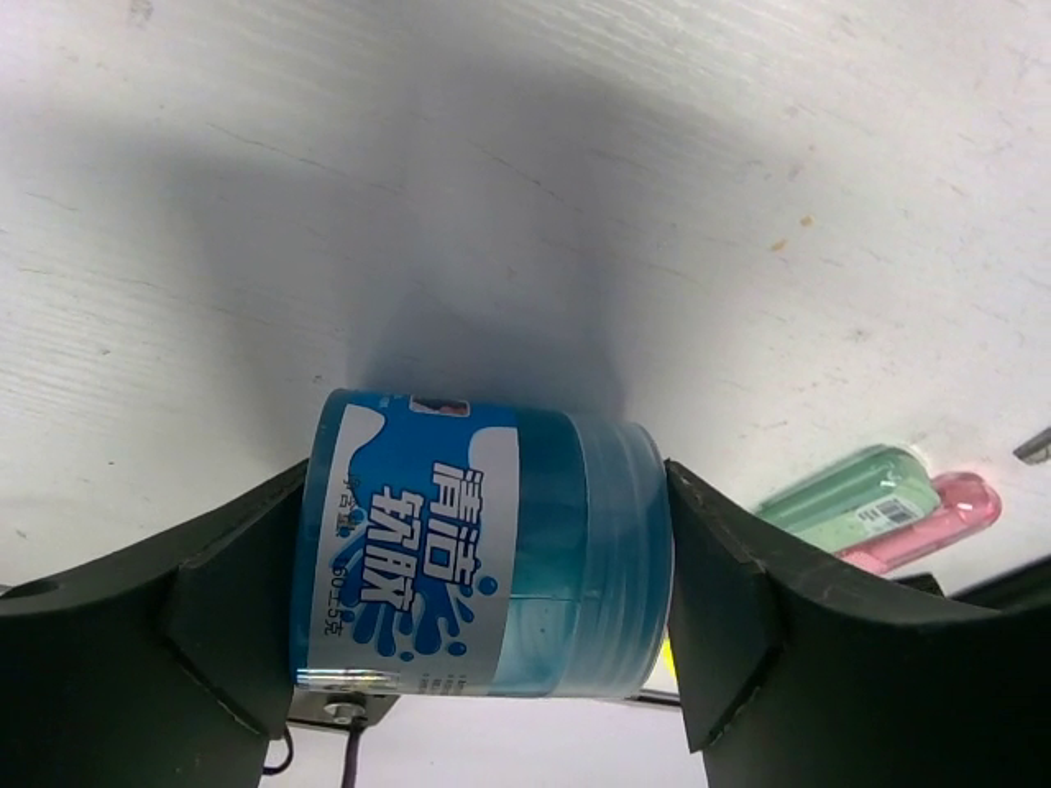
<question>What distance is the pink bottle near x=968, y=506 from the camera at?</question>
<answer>18.3 cm</answer>
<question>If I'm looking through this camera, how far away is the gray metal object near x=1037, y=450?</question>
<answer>17.6 cm</answer>
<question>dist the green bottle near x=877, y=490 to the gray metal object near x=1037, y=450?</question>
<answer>4.7 cm</answer>
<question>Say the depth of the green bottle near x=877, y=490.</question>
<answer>17.3 cm</answer>
